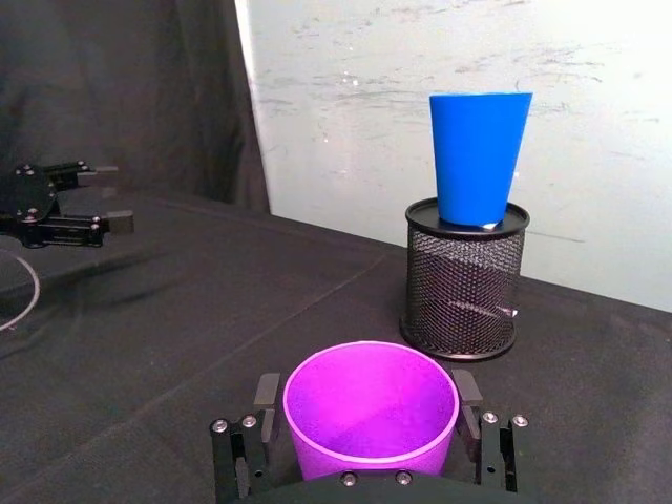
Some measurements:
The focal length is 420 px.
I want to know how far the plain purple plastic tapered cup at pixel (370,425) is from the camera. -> 17.1 cm.
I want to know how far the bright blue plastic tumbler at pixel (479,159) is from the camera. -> 25.2 cm.
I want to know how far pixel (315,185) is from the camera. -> 95.8 cm.
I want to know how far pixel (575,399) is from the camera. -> 25.5 cm.
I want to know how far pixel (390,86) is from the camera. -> 74.2 cm.
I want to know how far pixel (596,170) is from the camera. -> 56.8 cm.
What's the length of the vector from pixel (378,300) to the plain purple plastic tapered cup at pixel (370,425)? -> 21.2 cm.
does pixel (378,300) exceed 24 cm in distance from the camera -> Yes.
